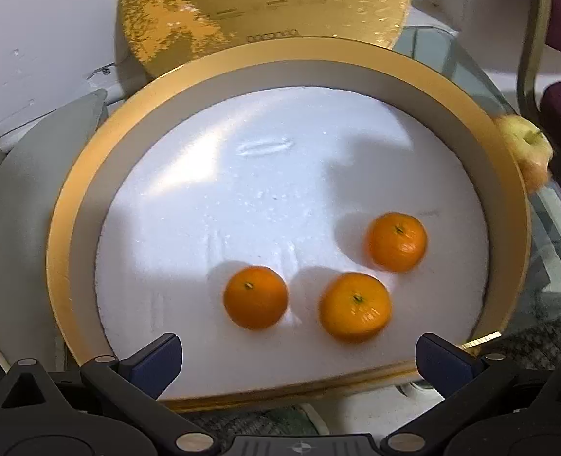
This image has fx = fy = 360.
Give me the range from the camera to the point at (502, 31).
It's roughly 0.459 m from the lens.
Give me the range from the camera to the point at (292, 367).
It's roughly 0.237 m from the lens.
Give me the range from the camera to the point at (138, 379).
It's roughly 0.099 m from the lens.
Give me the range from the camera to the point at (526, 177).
It's roughly 0.252 m from the lens.
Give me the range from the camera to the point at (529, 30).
It's roughly 0.375 m from the lens.
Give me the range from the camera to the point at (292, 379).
It's roughly 0.232 m from the lens.
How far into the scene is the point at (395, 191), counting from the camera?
0.299 m.
